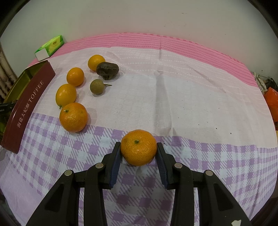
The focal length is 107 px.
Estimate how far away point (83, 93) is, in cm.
16.9
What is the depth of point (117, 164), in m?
0.092
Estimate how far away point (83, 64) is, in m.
0.216
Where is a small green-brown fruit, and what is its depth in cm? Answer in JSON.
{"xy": [96, 86], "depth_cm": 15.2}
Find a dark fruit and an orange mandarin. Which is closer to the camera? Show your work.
Dark fruit: at (107, 69), depth ≈ 16.1 cm
Orange mandarin: at (138, 147), depth ≈ 9.7 cm
Compare the depths: 9.7 < 16.1
Closer: orange mandarin
